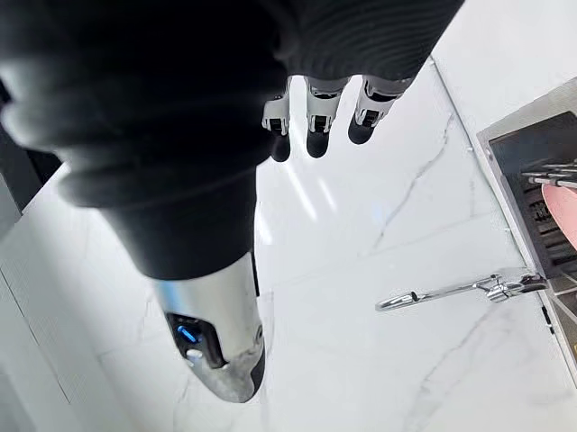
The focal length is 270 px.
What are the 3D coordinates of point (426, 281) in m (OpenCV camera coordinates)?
(0.387, 0.145, 0.718)

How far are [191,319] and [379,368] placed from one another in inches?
34.04

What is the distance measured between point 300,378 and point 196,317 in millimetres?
910

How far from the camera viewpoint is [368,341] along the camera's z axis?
30.55 inches

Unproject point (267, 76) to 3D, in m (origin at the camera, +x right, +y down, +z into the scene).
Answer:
(-0.003, -0.034, 0.061)

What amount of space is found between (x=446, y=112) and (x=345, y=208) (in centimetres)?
32.8

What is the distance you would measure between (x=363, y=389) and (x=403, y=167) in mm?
641

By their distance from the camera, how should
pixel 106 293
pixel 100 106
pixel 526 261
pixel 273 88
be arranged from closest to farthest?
pixel 100 106 < pixel 273 88 < pixel 526 261 < pixel 106 293

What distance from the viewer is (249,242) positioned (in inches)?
2.45

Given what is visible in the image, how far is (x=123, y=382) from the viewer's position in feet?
3.67

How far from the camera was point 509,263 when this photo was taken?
636 mm

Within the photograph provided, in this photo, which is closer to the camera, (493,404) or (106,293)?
(493,404)

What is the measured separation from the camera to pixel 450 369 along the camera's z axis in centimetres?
71.9

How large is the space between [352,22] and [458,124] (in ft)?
2.33

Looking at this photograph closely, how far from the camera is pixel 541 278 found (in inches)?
20.31

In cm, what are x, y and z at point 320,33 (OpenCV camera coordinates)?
(1.2, -5.6, 7.8)

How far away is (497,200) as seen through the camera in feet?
2.08

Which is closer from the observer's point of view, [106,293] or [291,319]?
[291,319]

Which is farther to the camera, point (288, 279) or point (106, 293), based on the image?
point (106, 293)

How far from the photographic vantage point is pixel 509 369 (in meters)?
0.68

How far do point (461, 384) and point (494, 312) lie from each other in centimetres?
21.5

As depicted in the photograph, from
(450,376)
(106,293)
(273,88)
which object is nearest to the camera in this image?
(273,88)

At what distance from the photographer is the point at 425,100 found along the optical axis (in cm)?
65.1
